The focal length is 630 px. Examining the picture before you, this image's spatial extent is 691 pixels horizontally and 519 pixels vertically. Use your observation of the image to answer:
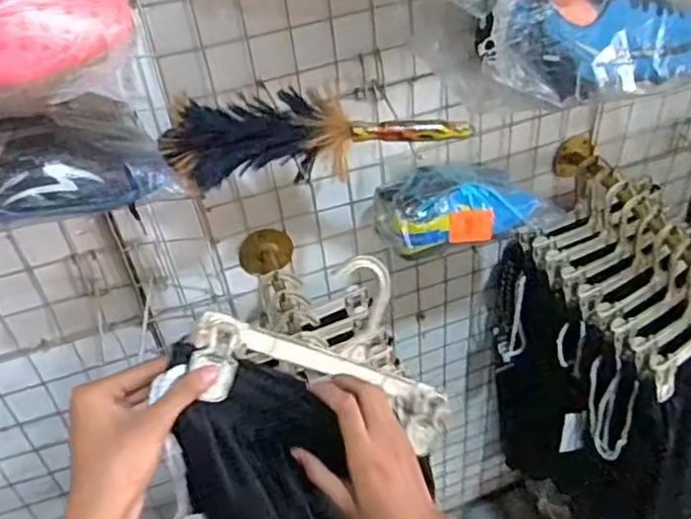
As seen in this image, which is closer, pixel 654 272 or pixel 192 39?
pixel 192 39

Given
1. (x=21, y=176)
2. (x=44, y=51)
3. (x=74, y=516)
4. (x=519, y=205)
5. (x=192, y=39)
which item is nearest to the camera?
(x=74, y=516)

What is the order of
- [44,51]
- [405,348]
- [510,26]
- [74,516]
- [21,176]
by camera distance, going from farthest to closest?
[405,348] > [510,26] > [21,176] > [44,51] > [74,516]

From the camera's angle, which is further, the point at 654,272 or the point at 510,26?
the point at 654,272

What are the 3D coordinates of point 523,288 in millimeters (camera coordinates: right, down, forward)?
(275, 45, 969)

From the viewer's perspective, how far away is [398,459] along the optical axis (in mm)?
475

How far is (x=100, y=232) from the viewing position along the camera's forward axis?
0.756 metres

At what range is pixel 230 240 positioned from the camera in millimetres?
844

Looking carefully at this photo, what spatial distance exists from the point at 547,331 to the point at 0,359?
779 mm

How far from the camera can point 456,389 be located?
3.981ft

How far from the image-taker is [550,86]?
0.634 metres

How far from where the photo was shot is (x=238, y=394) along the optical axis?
1.554ft

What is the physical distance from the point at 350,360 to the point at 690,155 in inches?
32.07

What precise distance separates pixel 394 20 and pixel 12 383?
69.3 cm

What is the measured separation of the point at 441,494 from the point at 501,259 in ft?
2.159

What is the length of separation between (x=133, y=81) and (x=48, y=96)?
0.734 ft

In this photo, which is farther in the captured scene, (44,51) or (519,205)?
(519,205)

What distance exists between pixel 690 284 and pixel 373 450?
0.567 metres

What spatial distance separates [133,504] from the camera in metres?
0.386

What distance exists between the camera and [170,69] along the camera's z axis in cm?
68.1

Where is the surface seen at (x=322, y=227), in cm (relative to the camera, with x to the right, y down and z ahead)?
(-3.4, -4.7, 91.2)

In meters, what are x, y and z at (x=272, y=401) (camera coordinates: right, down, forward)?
(-0.057, 0.112, 0.493)

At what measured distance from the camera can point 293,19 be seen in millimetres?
698
